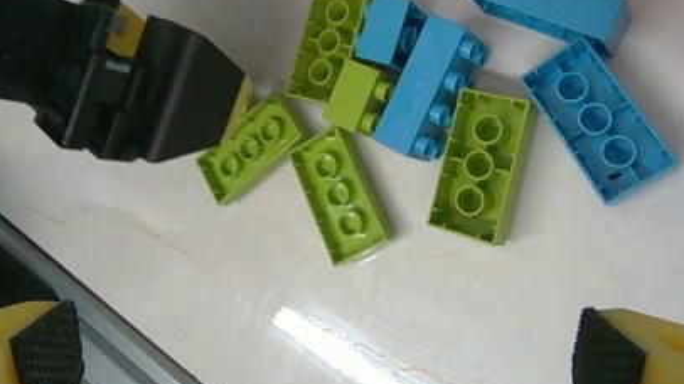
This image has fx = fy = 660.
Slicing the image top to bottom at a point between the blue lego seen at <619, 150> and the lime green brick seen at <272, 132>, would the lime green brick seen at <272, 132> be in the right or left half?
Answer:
left
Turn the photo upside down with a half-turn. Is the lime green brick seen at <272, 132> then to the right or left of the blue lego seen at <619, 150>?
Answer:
right
